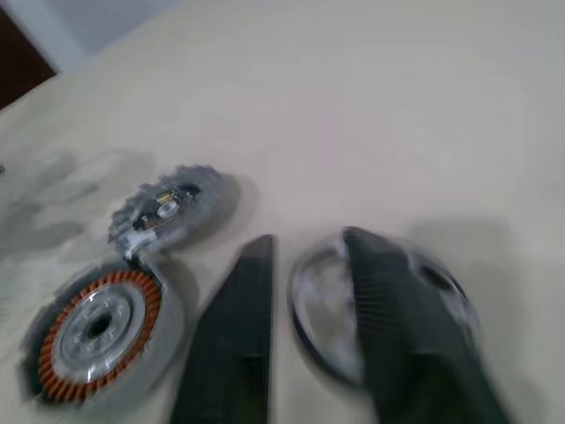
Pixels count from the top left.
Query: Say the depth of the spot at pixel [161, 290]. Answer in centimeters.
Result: 17.8cm
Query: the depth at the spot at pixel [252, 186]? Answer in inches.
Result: 9.3in
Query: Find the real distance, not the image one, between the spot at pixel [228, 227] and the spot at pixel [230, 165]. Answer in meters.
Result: 0.060m
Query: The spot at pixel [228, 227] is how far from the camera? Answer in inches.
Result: 8.6in
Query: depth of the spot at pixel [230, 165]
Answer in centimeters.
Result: 26.0cm
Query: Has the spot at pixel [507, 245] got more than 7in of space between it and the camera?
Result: No
